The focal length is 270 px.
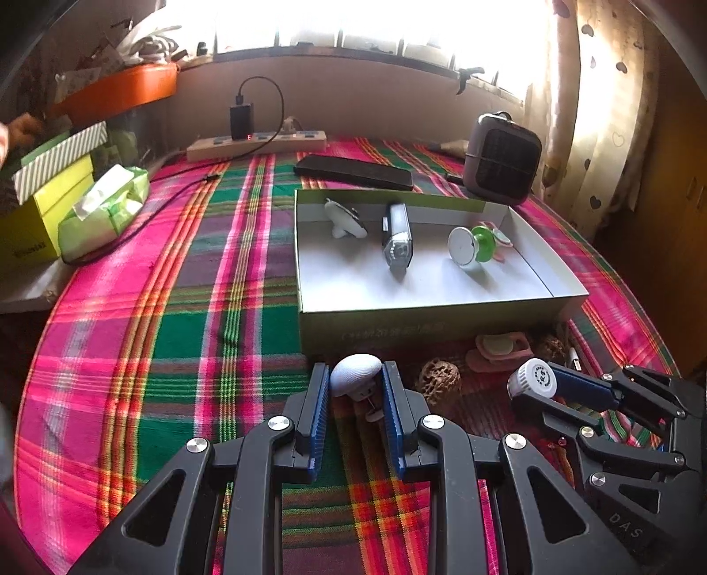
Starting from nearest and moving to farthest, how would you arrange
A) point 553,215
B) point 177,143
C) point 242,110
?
point 242,110 → point 553,215 → point 177,143

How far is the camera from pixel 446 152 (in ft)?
1.74

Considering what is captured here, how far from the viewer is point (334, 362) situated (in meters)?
0.15

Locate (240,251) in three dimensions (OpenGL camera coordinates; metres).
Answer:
(-0.094, 0.041, -0.211)

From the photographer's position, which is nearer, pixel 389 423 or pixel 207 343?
pixel 389 423

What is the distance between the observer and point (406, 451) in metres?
0.07

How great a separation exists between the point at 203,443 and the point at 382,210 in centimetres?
23.6

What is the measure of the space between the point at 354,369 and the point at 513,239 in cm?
25.8

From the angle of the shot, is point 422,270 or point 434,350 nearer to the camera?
point 434,350

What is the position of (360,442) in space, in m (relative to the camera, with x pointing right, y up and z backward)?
(0.004, -0.070, -0.122)

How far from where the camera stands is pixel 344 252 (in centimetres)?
21.8

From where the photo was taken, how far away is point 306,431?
7.5cm

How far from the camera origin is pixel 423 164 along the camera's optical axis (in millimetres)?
442

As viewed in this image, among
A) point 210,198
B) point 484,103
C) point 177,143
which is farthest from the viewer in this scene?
point 484,103

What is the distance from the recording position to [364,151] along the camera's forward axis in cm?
45.8

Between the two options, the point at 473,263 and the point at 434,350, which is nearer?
the point at 434,350

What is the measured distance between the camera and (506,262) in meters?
0.24

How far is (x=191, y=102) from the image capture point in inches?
15.68

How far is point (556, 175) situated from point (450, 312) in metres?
0.56

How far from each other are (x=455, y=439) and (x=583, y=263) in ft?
1.28

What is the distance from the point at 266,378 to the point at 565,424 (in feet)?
0.52

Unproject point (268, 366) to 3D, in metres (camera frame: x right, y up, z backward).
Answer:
(-0.047, -0.037, -0.146)
